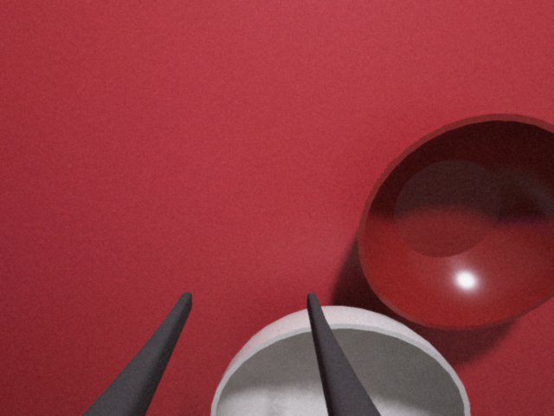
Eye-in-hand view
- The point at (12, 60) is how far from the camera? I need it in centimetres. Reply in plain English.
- The distance between the lens and the point at (12, 60) is 18.5 cm.
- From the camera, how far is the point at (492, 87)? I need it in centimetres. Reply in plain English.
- In camera coordinates, the point at (492, 87) has a depth of 18.0 cm.
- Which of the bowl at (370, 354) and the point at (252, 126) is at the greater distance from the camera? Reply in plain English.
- Comparing the point at (252, 126) and the bowl at (370, 354), the more distant object is the bowl at (370, 354).
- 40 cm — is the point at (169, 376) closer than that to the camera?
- yep
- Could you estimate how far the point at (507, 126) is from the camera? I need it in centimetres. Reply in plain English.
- The depth of the point at (507, 126) is 15.8 cm.
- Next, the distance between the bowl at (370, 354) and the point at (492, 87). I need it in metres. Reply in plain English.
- The point at (492, 87) lies at a distance from the bowl at (370, 354) of about 0.184 m.
